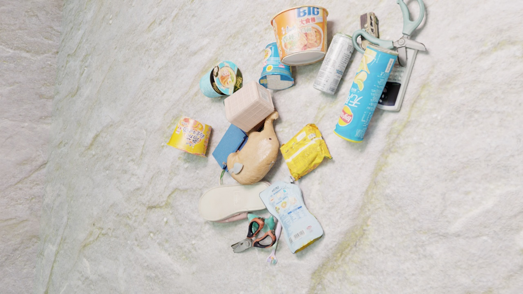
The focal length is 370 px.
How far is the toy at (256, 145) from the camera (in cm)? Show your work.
Opposite edges: (278, 114), (229, 173)
Physical size across the view ≈ 21.7 cm
Size in the image = √((278 - 229)² + (173 - 114)²) = 77 px
Distance from the camera = focal length × physical size / size in the image = 370 × 21.7 / 77 = 104.3 cm
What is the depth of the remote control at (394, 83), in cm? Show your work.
Opposite edges: (413, 49), (387, 110)
Physical size across the view ≈ 14.9 cm
Size in the image = √((413 - 387)² + (110 - 49)²) = 66 px
Distance from the camera = focal length × physical size / size in the image = 370 × 14.9 / 66 = 83.5 cm
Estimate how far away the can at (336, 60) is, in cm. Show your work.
Opposite edges: (347, 34), (322, 91)
Physical size across the view ≈ 15.5 cm
Size in the image = √((347 - 322)² + (91 - 34)²) = 62 px
Distance from the camera = focal length × physical size / size in the image = 370 × 15.5 / 62 = 92.5 cm
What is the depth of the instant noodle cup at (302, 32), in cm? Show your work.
Opposite edges: (299, 6), (299, 65)
Physical size across the view ≈ 15.2 cm
Size in the image = 65 - 6 = 59 px
Distance from the camera = focal length × physical size / size in the image = 370 × 15.2 / 59 = 95.3 cm
